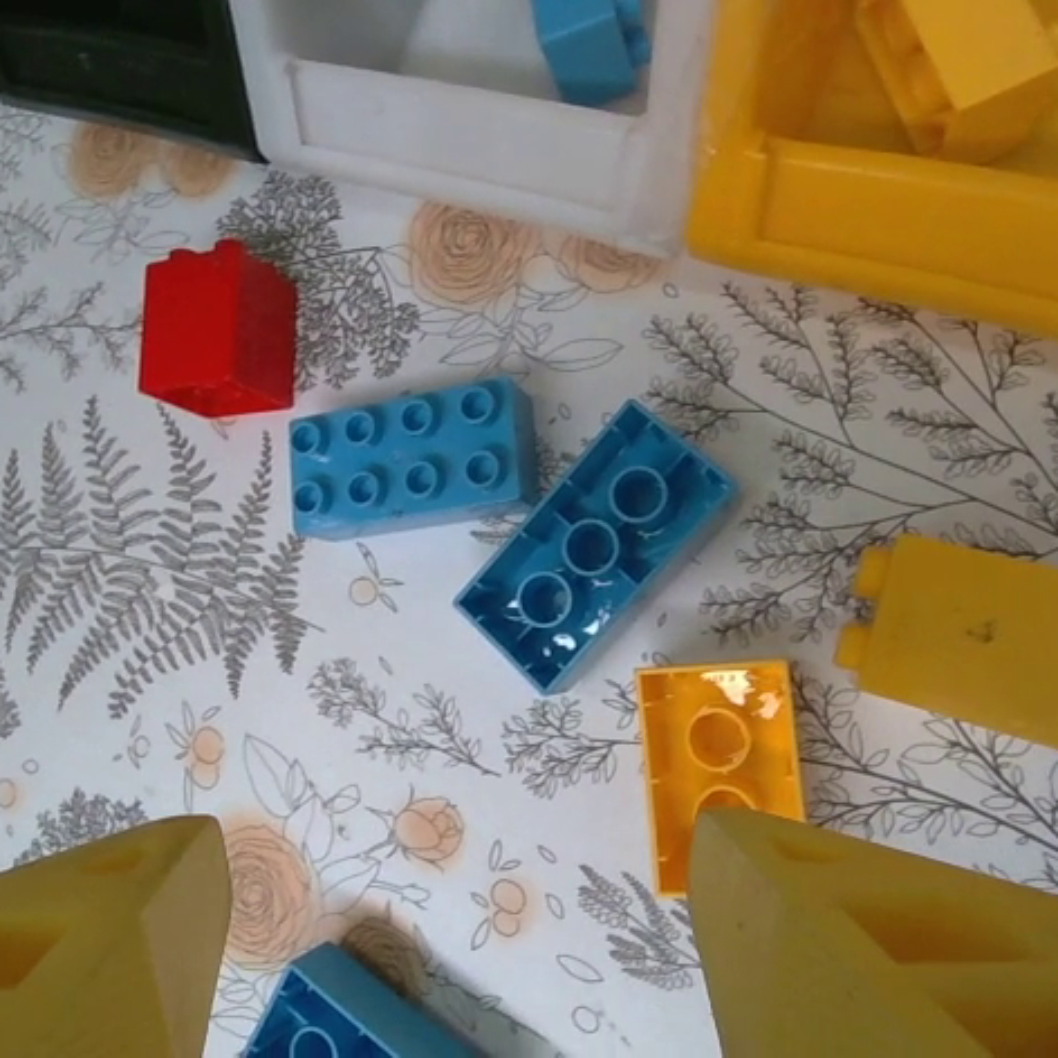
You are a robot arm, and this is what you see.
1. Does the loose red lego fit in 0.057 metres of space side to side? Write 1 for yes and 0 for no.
1
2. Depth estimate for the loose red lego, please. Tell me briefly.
It's about 0.237 metres away.
